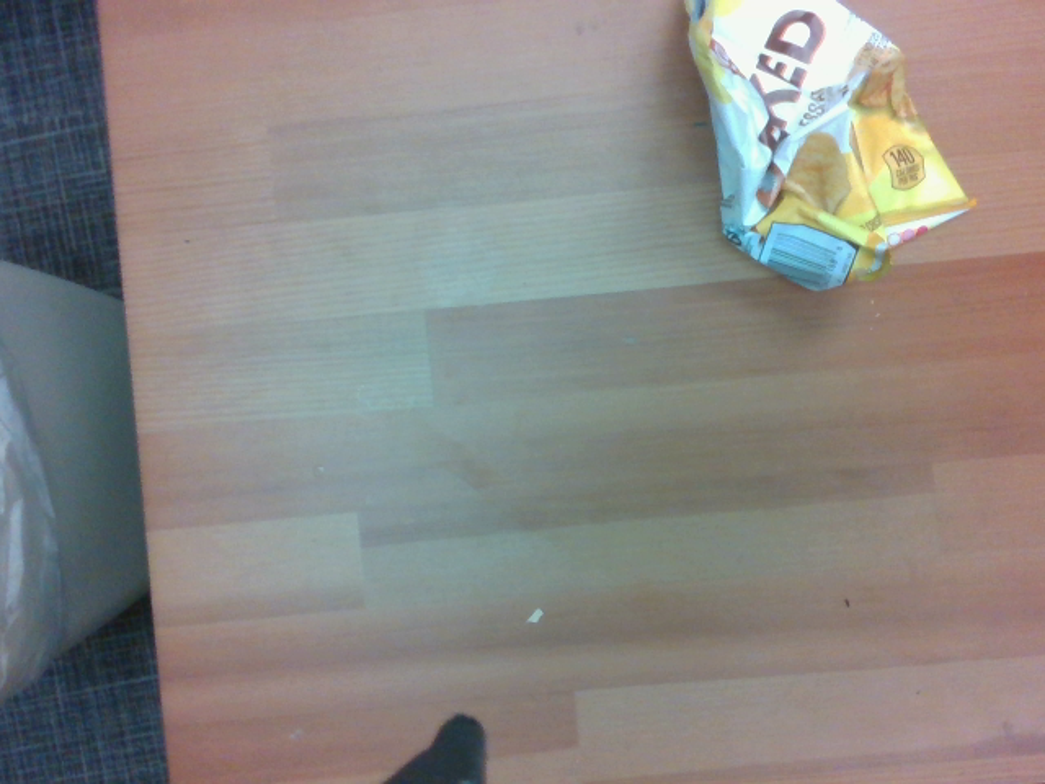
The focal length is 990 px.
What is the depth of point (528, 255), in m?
0.467
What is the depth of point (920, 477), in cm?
46.2
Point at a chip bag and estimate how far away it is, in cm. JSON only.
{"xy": [836, 175], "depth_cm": 40.7}
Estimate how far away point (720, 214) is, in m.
0.466
